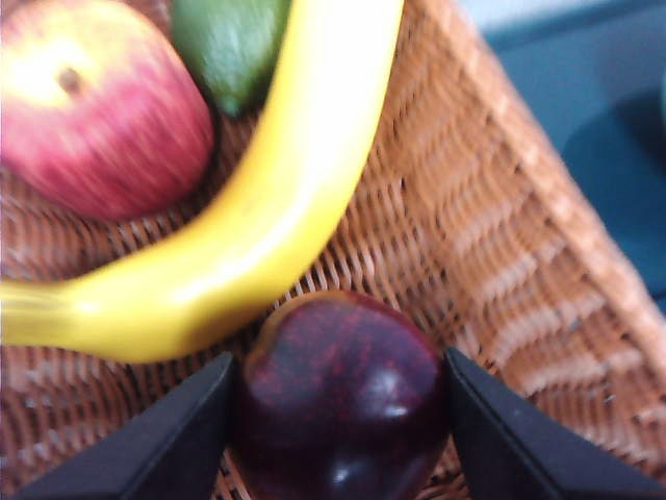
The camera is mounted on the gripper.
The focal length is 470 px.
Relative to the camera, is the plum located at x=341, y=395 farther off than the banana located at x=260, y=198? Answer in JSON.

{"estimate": false}

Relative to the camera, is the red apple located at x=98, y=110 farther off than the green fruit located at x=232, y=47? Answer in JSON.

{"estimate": false}

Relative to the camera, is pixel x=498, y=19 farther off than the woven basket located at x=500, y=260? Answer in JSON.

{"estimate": true}

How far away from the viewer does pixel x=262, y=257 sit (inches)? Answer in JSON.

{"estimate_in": 6.0}

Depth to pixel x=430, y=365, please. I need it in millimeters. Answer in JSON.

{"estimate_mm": 105}

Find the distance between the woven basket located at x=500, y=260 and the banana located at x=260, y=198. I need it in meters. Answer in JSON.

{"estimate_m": 0.087}

